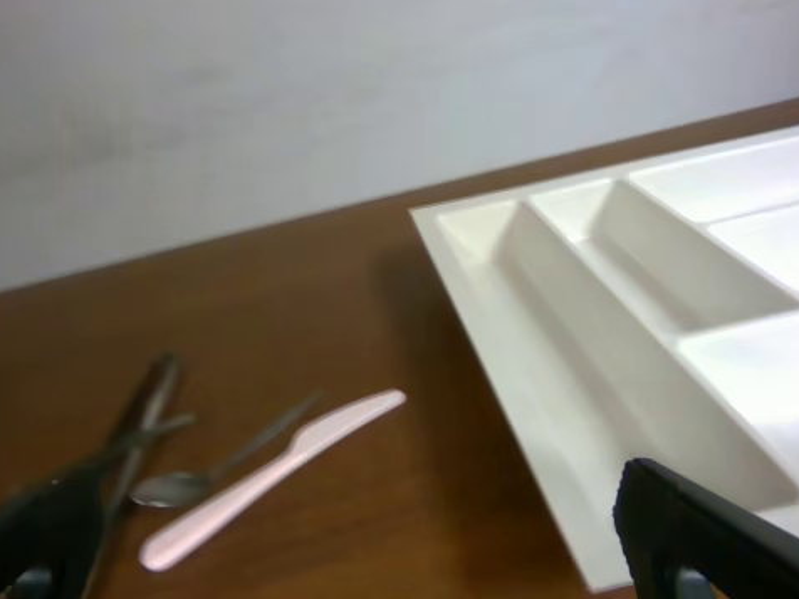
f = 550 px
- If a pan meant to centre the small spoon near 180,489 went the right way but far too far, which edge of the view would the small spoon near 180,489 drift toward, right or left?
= right
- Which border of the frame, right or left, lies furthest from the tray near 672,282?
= left
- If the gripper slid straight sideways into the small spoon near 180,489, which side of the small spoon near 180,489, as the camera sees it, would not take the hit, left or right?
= left
